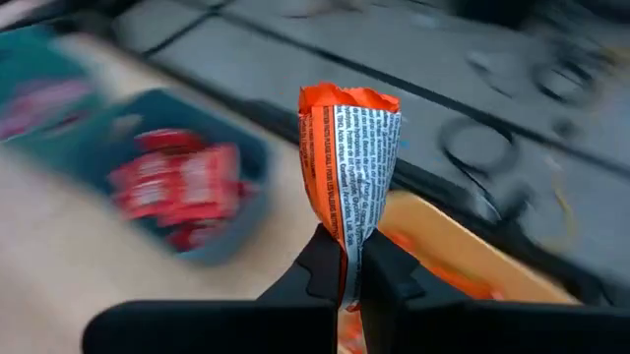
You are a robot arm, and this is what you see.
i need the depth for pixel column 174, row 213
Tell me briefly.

Depth: 327 millimetres.

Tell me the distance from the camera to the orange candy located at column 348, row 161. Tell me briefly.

Roughly 90 millimetres from the viewpoint.

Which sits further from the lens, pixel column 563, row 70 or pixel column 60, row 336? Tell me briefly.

Farther: pixel column 563, row 70

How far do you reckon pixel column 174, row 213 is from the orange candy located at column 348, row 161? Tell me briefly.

About 286 millimetres.

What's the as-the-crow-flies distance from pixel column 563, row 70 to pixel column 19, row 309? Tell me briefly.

Best guess: 2359 millimetres.

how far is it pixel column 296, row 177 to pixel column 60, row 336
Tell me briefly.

~285 millimetres

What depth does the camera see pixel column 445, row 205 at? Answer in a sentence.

It's 352 millimetres away.

